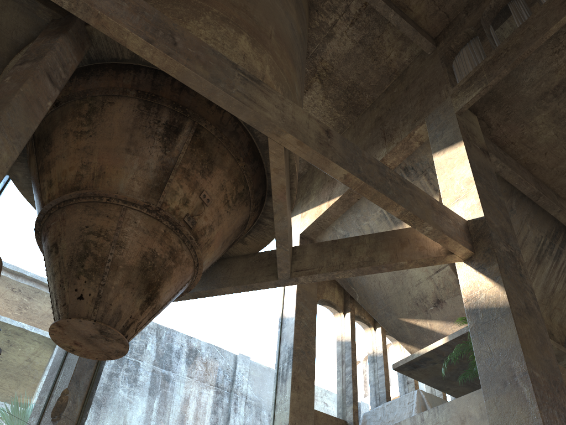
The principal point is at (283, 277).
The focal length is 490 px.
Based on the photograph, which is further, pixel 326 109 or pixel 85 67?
pixel 326 109

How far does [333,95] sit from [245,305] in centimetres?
1870

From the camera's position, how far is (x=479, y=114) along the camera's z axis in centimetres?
906

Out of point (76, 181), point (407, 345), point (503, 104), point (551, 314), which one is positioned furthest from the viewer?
point (551, 314)

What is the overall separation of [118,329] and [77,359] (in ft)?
9.40

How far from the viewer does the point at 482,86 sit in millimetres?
8105

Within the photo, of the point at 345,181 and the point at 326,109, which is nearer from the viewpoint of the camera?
the point at 345,181

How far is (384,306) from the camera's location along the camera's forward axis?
10.8 meters

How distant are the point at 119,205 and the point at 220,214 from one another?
1.27 m

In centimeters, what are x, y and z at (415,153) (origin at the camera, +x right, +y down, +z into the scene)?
(266, -251, 976)

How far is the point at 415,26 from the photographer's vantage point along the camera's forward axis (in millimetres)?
9828

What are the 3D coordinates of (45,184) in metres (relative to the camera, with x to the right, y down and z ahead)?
(-2.71, -1.07, 5.54)

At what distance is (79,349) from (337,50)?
27.7 feet

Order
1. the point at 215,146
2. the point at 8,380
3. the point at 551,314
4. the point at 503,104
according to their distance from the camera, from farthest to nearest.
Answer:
the point at 8,380 > the point at 551,314 > the point at 503,104 > the point at 215,146

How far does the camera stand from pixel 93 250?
16.6ft

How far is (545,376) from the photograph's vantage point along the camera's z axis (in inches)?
214

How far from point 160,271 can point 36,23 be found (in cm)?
305

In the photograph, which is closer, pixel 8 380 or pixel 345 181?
pixel 345 181

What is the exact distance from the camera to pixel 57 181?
5392mm

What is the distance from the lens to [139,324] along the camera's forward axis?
533 centimetres

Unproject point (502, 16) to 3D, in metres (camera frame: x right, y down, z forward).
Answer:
(4.33, -5.15, 9.59)

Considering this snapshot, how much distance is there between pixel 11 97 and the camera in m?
4.13

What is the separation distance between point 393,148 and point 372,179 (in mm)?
4146
